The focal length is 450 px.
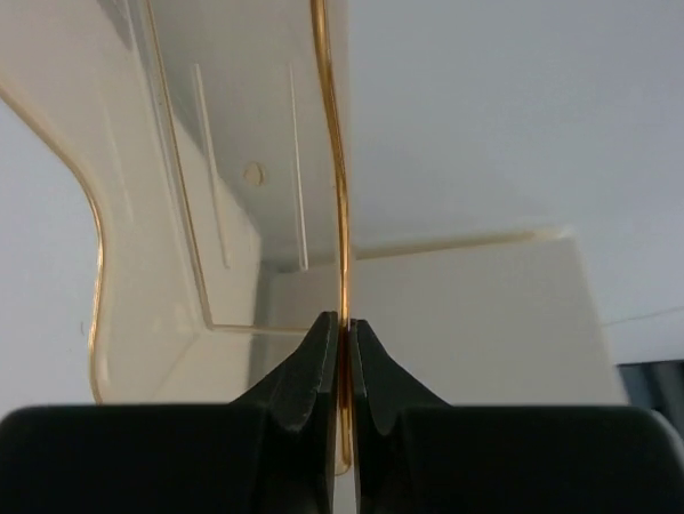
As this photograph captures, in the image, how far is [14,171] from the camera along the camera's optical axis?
0.293 m

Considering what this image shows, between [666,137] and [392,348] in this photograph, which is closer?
[666,137]

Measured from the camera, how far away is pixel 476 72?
1.749 feet

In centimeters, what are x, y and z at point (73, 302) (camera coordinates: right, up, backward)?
(-19.8, -3.3, -33.1)

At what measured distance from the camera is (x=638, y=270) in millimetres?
907

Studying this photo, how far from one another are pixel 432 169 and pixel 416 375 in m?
0.353

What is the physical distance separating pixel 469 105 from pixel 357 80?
150mm

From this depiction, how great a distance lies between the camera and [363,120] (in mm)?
606

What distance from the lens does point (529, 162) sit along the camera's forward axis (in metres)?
0.663

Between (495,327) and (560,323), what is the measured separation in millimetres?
106

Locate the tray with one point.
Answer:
[192, 207]

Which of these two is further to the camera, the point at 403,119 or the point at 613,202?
the point at 613,202

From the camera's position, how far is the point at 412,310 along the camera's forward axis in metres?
0.835

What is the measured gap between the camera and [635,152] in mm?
622

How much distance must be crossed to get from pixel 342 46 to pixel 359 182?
256 mm

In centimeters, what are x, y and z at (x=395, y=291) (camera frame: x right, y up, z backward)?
(10.3, -6.7, -86.1)

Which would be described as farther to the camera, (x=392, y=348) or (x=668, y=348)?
(x=668, y=348)

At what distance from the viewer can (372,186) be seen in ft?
2.403
